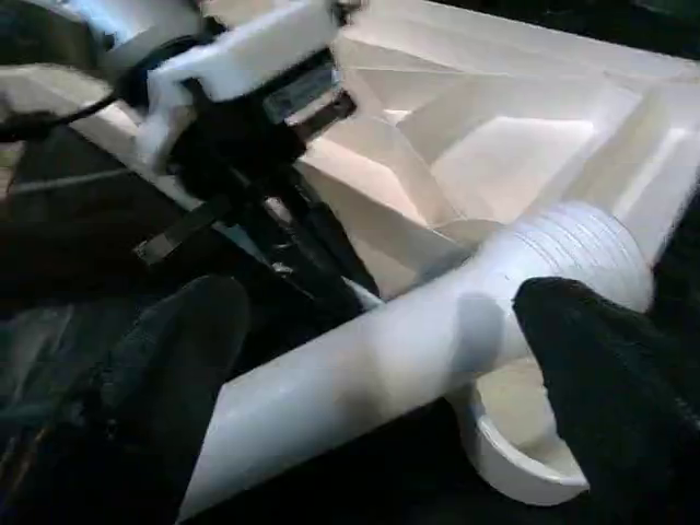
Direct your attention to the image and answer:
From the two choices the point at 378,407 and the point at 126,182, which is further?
the point at 126,182

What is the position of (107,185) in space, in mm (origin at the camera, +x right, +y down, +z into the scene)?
(-166, -55, 297)

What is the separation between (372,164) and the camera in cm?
29.9

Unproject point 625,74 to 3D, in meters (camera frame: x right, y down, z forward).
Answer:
(0.225, -0.154, 0.345)

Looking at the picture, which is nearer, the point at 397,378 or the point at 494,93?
the point at 397,378

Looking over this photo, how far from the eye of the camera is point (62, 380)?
19.6cm

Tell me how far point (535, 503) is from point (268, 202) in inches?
6.28

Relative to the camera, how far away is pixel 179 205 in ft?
0.919

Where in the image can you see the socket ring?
(513, 461)

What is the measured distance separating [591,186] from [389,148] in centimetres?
13.3

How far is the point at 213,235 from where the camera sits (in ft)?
0.857

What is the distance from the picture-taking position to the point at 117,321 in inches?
8.56

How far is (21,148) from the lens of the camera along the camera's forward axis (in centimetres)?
32.8

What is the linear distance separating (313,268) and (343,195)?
0.066m

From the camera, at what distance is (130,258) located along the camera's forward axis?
0.248m

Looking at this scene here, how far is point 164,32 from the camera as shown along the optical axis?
168 mm

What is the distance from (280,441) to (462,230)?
0.451 feet

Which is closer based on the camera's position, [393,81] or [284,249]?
[284,249]
